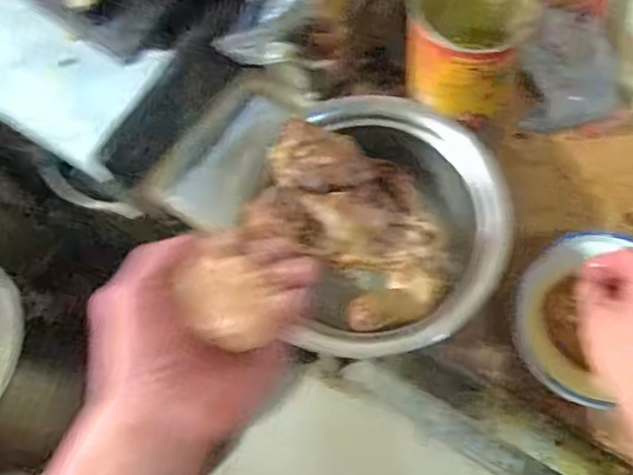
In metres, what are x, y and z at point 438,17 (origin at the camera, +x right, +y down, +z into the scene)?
(0.118, -0.211, 0.595)

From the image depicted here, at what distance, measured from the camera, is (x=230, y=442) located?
1.406 metres

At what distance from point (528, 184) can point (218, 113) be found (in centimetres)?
33.0

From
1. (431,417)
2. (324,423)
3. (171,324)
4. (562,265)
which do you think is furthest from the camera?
(324,423)

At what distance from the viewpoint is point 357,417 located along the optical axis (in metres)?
1.450

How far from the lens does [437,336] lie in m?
0.516

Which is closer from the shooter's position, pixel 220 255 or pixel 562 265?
pixel 220 255

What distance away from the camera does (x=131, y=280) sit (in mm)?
378

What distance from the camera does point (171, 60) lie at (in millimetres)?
607

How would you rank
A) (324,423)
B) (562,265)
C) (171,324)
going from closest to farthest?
1. (171,324)
2. (562,265)
3. (324,423)

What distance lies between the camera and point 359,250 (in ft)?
1.885

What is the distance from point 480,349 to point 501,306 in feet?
0.158

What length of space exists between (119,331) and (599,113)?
54.2cm

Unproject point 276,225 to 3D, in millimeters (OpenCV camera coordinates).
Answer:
(-32, -11, 560)

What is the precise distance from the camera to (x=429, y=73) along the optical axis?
578 millimetres

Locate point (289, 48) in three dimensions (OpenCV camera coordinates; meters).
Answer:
(-0.023, -0.176, 0.601)

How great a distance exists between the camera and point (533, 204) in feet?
2.133

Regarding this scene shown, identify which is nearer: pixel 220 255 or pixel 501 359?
pixel 220 255

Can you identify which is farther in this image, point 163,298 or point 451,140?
point 451,140

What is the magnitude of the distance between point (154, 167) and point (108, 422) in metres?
0.322

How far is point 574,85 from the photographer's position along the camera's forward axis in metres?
0.647

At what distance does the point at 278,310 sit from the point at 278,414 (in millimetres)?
1108

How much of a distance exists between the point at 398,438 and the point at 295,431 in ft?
0.763
